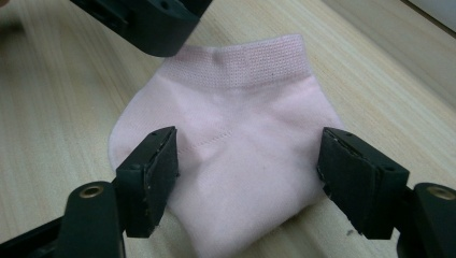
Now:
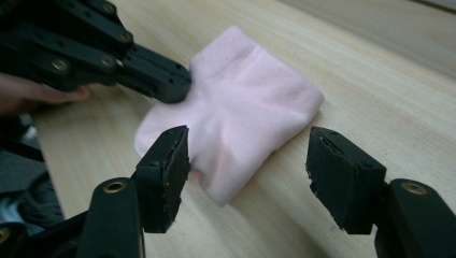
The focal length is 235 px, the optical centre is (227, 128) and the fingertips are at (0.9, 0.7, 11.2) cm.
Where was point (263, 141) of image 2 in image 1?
[301, 195]
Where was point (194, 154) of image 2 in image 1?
[206, 191]
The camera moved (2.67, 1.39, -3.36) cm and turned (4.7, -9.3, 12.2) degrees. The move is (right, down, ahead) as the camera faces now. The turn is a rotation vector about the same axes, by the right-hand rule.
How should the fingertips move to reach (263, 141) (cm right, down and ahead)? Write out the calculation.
In image 1: (301, 195)
Lens distortion: small
With the camera's turn undone = (301, 195) rotated by (-4.7, 9.3, -12.2) degrees = (364, 199)
Disparity in x = 364 - 263 = 101 px
Pixels from centre = 364 - 227 = 137 px
Depth = (focal length * move right - pixels from centre * move ahead) / disparity = (235 * 2.67 - 137 * (-3.36)) / 101 = (627.45 - (-460.32)) / 101 = 1087.77 / 101 = 10.8 cm
Right of the camera = (x - centre x) * depth / focal length = (263 - 227) * 10.8 / 235 = 1.7 cm
Down from the camera = (y - centre y) * depth / focal length = (141 - 128) * 10.8 / 235 = 0.6 cm
Offset = (right, down, depth) - fingertips = (1.7, 0.6, 10.8) - (0.9, 0.7, 11.2) = (0.8, -0.1, -0.4) cm
Would the fingertips close on that exact spot? yes
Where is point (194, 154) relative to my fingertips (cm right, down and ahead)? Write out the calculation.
In image 1: (206, 191)
Lens distortion: small
With the camera's turn undone = (206, 191) rotated by (-4.7, 9.3, -12.2) degrees = (260, 211)
Disparity in x = 260 - 194 = 66 px
Pixels from centre = 260 - 227 = 33 px
Depth = (focal length * move right - pixels from centre * move ahead) / disparity = (235 * 2.67 - 33 * (-3.36)) / 66 = (627.45 - (-110.88)) / 66 = 738.33 / 66 = 11.2 cm
Right of the camera = (x - centre x) * depth / focal length = (194 - 227) * 11.2 / 235 = -1.6 cm
Down from the camera = (y - centre y) * depth / focal length = (154 - 128) * 11.2 / 235 = 1.2 cm
Offset = (right, down, depth) - fingertips = (-1.6, 1.2, 11.2) - (0.9, 0.7, 11.2) = (-2.5, 0.5, 0.0) cm
Would the fingertips close on that exact spot? maybe
